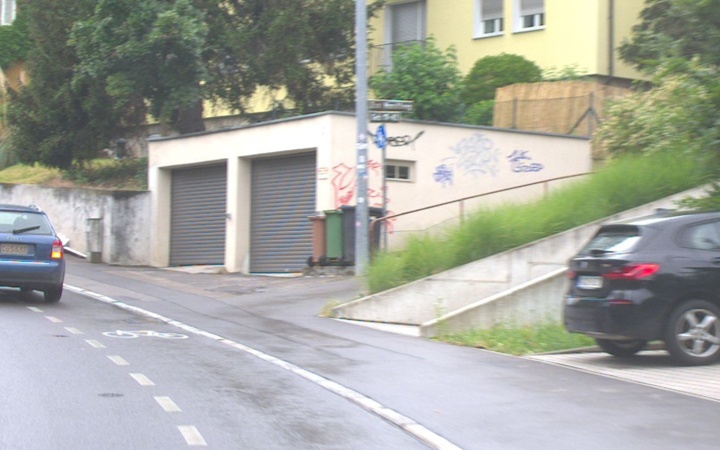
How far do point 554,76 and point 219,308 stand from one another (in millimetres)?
17991

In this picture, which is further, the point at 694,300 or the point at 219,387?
the point at 694,300

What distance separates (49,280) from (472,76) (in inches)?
726

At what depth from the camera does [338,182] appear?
3358 cm

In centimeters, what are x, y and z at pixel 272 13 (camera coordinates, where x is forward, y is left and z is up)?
(4670, 223, 536)

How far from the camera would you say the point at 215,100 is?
155 ft

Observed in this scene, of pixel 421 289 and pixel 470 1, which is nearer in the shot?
pixel 421 289

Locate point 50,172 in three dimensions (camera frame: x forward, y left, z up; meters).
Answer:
(53.54, 9.05, 1.54)

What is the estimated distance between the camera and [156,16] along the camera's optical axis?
40.5m

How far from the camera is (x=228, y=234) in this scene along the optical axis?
3752 centimetres

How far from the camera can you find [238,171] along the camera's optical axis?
37374 mm

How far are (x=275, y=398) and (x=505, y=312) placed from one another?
7.79m

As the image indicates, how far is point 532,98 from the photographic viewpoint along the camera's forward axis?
39874 mm

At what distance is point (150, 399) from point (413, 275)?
1227cm

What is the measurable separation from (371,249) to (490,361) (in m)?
12.8

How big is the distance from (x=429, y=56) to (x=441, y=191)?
8752mm

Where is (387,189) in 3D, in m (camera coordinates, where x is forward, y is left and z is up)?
(34.02, -0.51, 0.66)

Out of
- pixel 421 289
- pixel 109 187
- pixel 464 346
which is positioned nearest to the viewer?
pixel 464 346

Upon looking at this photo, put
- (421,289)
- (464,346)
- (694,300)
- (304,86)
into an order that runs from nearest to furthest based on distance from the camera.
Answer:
(694,300) → (464,346) → (421,289) → (304,86)

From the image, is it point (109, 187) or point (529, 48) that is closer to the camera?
point (109, 187)

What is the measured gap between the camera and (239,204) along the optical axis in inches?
1448

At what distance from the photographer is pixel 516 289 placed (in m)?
26.2

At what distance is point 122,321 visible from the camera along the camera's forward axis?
23786mm
